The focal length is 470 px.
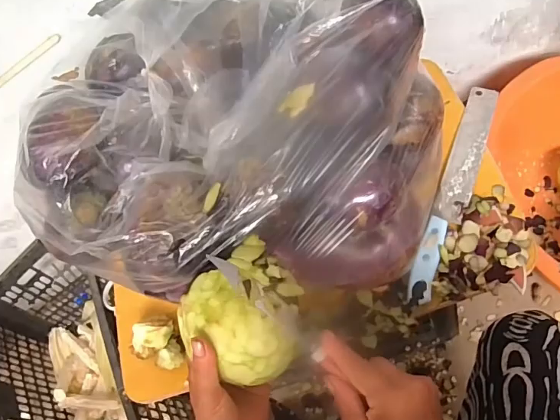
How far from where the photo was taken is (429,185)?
1.820 ft

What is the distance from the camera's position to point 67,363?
37.72 inches

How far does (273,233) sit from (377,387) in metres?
0.17

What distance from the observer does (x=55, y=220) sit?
44.6cm

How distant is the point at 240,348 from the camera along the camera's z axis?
35.9 cm

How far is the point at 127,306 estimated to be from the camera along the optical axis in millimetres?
669

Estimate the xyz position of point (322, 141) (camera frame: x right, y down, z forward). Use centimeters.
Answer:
(3.5, -5.9, 39.4)

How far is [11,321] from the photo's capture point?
90.2 cm

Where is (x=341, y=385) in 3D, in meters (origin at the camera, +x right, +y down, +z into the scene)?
(0.046, 0.131, 0.333)

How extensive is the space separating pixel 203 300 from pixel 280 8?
0.28 meters

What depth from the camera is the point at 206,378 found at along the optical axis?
0.36 metres

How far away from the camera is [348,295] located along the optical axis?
56.1cm

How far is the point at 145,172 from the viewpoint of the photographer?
43.6 centimetres

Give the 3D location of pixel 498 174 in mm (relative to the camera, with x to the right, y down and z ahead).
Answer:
(281, -57, 570)
